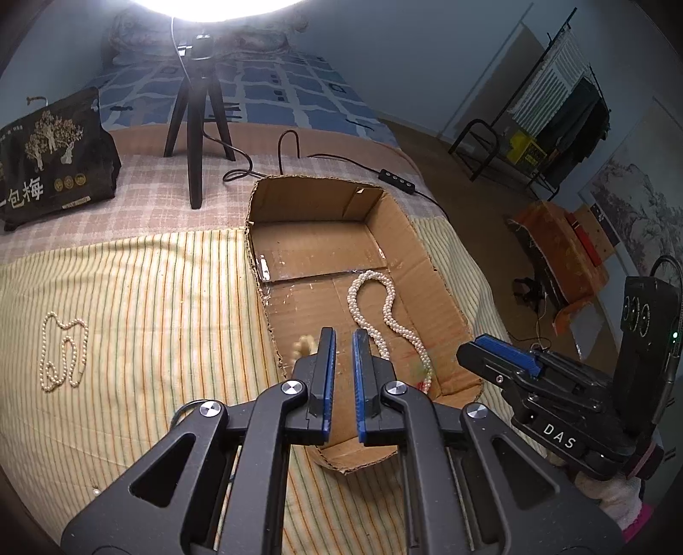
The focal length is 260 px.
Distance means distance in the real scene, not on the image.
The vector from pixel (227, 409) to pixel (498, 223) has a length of 169.8 centimetres.
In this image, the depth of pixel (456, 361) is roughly 24.0 centimetres.
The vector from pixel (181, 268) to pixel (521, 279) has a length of 142.6 centimetres.
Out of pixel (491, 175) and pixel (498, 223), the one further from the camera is pixel (491, 175).
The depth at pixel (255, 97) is 53.2 centimetres.
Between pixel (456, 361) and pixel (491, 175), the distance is 215.5 centimetres.
